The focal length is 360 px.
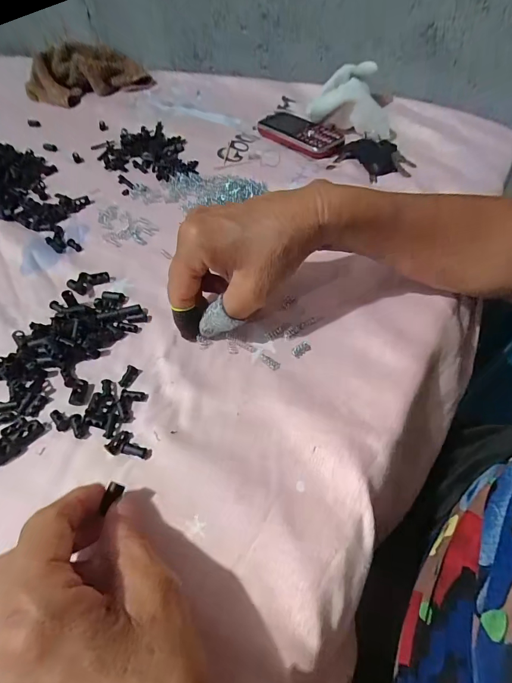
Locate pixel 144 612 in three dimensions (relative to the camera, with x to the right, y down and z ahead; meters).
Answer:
(-0.044, 0.107, 0.142)

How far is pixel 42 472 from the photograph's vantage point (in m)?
0.233

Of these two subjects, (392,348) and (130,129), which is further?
(130,129)

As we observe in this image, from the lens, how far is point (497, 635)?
17.5 cm

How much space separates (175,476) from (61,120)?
59.8 cm

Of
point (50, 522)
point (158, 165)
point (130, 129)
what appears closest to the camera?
point (50, 522)

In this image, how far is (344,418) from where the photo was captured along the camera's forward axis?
23.7 centimetres

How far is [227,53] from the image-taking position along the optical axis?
0.750 m

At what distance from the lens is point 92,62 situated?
613 millimetres

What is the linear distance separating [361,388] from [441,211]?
13.9cm

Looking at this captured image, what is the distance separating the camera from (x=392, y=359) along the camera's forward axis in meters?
0.263

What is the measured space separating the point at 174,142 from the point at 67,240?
8.50 inches

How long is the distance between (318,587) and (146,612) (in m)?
0.089

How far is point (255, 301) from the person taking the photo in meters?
0.250

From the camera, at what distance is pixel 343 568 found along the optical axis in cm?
19.1

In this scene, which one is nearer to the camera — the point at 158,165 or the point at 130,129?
the point at 158,165

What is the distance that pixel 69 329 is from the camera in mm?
291

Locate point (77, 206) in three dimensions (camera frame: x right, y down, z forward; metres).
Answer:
(-0.206, -0.156, 0.416)

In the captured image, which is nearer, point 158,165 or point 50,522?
point 50,522

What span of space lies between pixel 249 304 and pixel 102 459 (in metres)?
0.141

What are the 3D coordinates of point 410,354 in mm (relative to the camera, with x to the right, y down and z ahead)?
(113, 10, 264)

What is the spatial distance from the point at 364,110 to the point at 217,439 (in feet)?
1.458

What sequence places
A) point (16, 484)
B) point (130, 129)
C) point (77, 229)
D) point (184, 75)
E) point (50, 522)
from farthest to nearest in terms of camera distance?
1. point (184, 75)
2. point (130, 129)
3. point (77, 229)
4. point (16, 484)
5. point (50, 522)
